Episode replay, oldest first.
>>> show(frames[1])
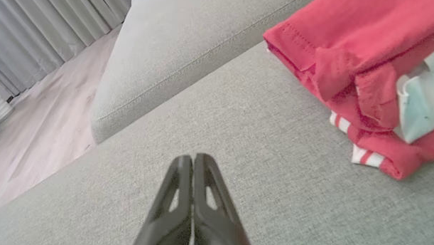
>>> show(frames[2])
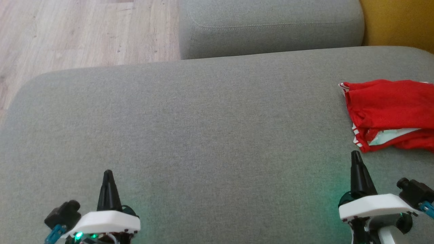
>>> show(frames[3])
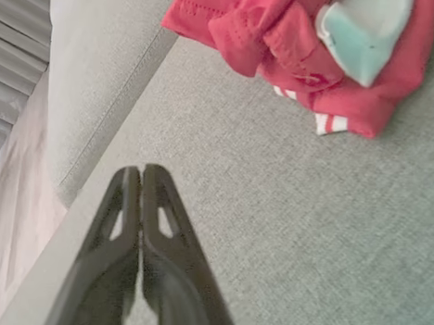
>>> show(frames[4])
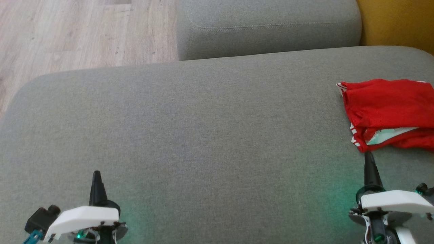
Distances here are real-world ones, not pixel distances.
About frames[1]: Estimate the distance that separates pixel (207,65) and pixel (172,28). 15.7 cm
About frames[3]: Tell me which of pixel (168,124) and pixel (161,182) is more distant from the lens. Pixel (168,124)
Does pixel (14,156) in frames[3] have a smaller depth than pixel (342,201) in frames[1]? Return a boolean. False
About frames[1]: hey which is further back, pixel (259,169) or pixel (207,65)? Pixel (207,65)
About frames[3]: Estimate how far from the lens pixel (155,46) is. 59.2 cm
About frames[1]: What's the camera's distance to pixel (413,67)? 18.0 cm
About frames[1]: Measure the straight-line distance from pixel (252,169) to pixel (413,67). 10.7 cm
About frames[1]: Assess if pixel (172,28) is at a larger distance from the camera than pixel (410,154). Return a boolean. True
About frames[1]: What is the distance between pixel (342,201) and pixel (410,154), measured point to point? 4.0 cm
